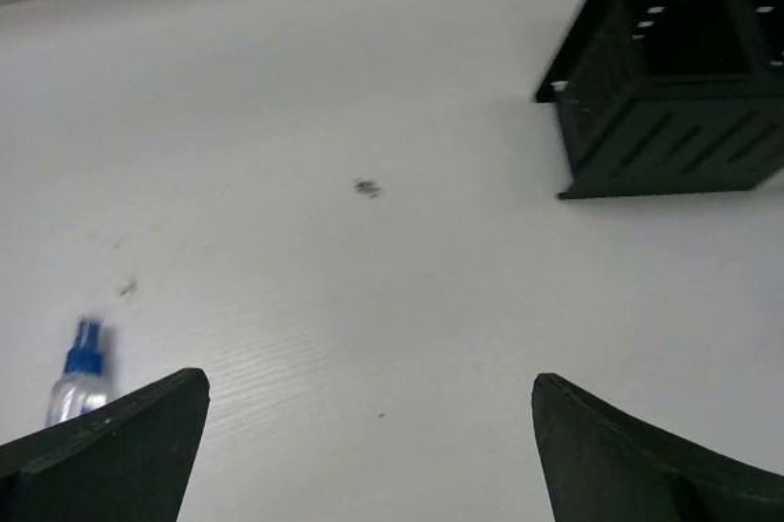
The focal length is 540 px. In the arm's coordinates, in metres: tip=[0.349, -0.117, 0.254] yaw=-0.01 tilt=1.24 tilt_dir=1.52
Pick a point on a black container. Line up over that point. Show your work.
Black container: at (695, 106)
Going straight down, the gripper lands at: (338, 463)
Gap right in the picture: about 0.219 m
Gap up in the picture: about 0.216 m
Picture right, in the arm's axes = (cos(yaw), sin(yaw)) = (cos(-0.01), sin(-0.01)) = (1.000, -0.010)
Picture up, in the arm's axes = (-sin(yaw), cos(yaw)) = (0.010, 1.000)
Move = gap right * picture right + gap up * picture up = 0.219 * (1.000, -0.010) + 0.216 * (0.010, 1.000) = (0.221, 0.214) m
New position = tip + move = (0.349, -0.117) + (0.221, 0.214) = (0.570, 0.097) m
Distance to move = sqrt(0.221^2 + 0.214^2) = 0.308 m
Already lined up (within 0.02 m)? 0.308 >= 0.02, so no
